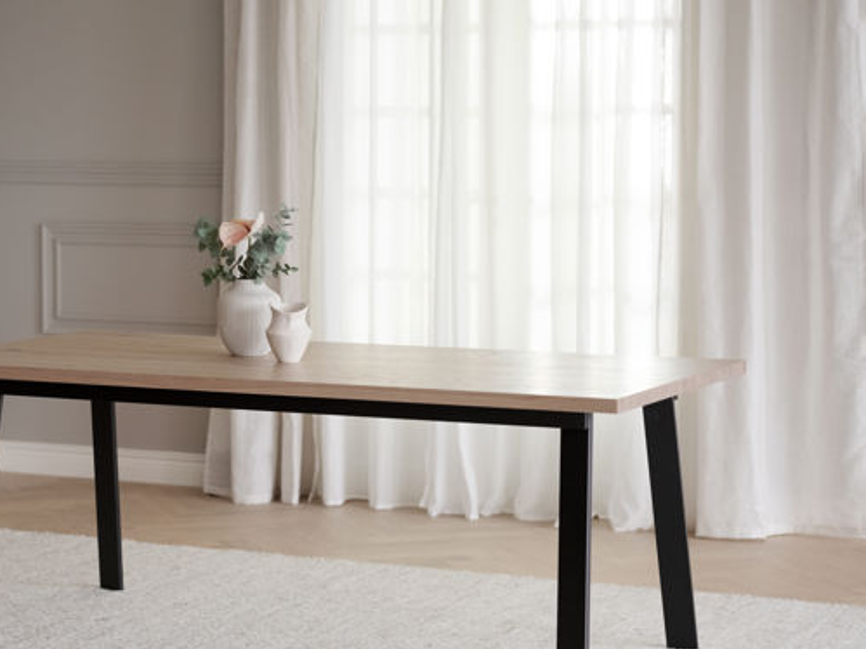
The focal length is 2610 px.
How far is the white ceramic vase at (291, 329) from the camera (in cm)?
681.6
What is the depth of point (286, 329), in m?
6.76
